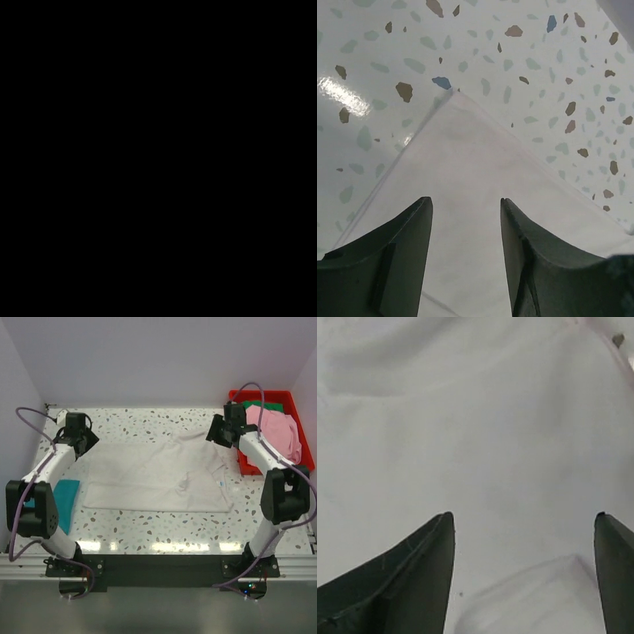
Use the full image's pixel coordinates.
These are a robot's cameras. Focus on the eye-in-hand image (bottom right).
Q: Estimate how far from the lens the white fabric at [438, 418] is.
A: 28.5 centimetres
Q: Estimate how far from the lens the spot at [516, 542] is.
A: 27.9 centimetres
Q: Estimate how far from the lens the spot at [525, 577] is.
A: 28.1 centimetres
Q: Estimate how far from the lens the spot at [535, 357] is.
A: 25.3 centimetres
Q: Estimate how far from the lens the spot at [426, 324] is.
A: 27.6 centimetres
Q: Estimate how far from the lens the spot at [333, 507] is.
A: 33.0 centimetres
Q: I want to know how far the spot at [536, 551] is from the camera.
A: 27.4 centimetres
